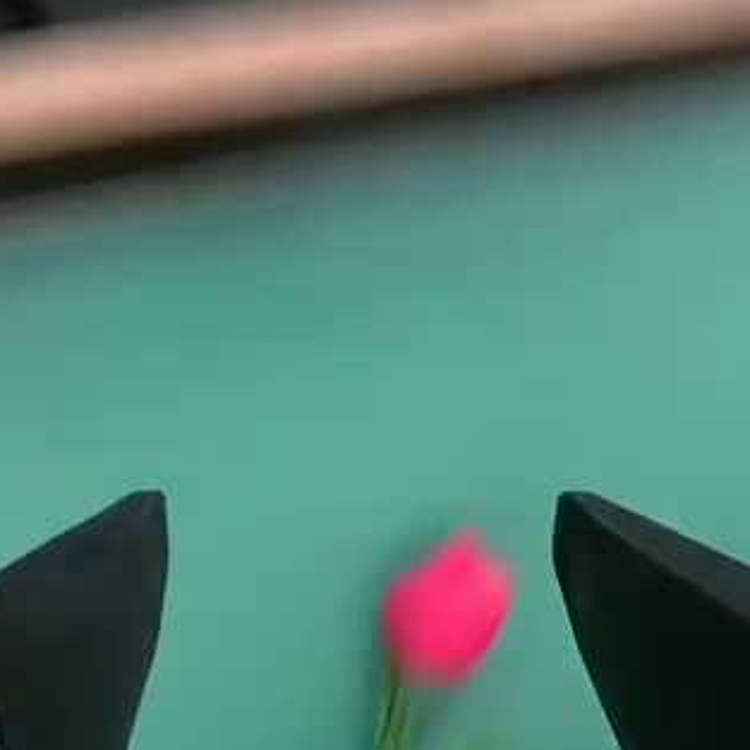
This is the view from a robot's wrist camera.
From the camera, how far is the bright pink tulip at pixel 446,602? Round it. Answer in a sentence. Relative to the camera, the bright pink tulip at pixel 446,602 sits at a depth of 26 cm.
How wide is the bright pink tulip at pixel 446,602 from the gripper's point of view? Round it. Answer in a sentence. The physical width of the bright pink tulip at pixel 446,602 comes out to 5 cm.
